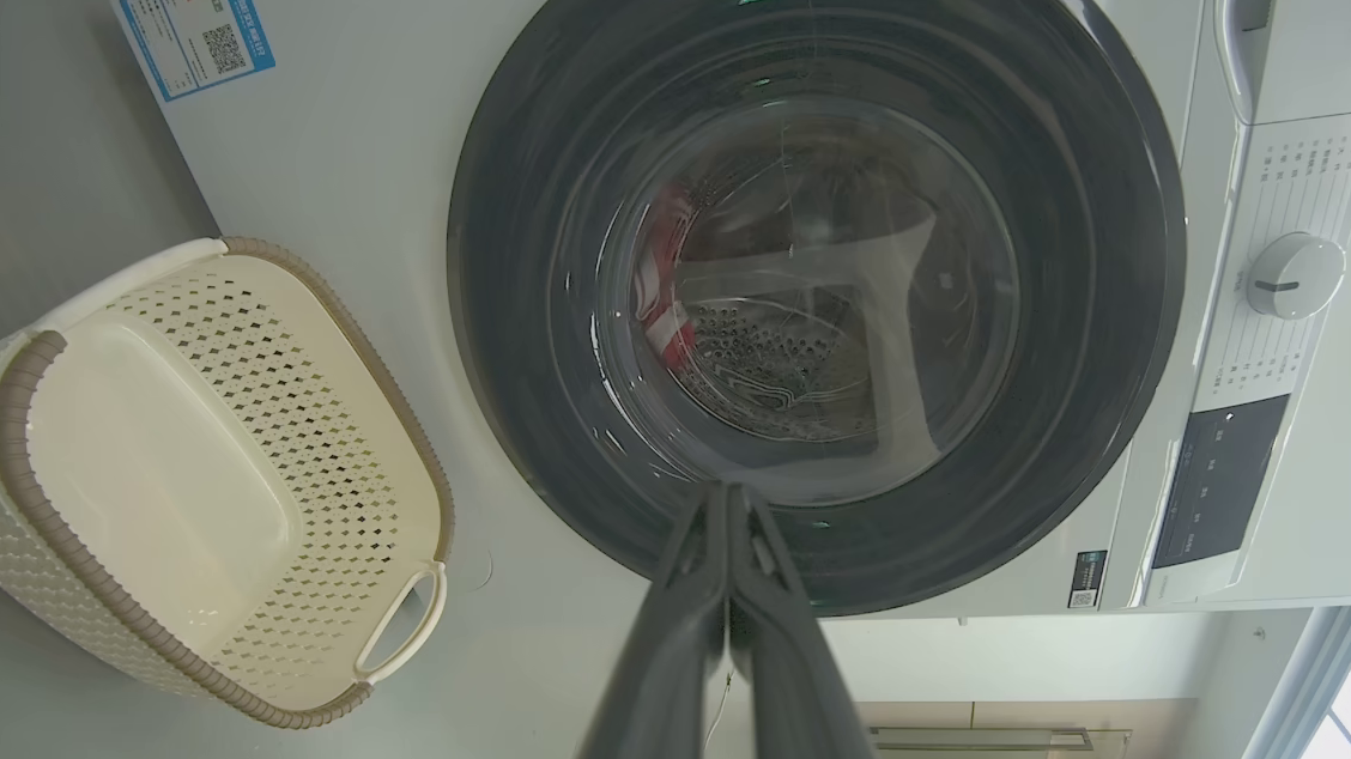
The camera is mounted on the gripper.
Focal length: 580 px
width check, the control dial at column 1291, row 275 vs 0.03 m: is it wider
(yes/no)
yes

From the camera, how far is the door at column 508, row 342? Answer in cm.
37.9 cm

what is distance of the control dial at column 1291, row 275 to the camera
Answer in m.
0.325 m

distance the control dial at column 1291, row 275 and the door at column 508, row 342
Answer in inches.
18.8 in

